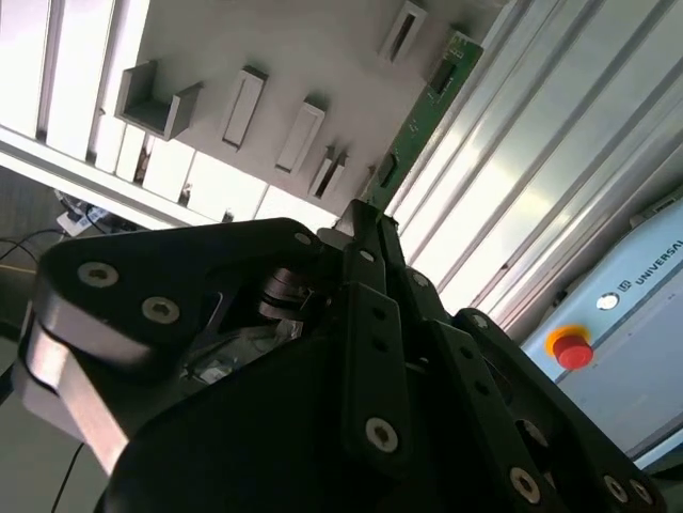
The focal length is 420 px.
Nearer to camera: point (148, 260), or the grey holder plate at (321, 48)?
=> Point (148, 260).
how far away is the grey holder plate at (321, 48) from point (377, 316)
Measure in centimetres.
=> About 24.5 centimetres.
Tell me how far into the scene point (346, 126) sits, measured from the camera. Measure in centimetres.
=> About 31.2 centimetres.
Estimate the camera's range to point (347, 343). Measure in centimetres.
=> About 8.2 centimetres.
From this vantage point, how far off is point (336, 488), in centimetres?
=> About 6.2 centimetres.
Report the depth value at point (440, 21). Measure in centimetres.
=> About 27.5 centimetres.
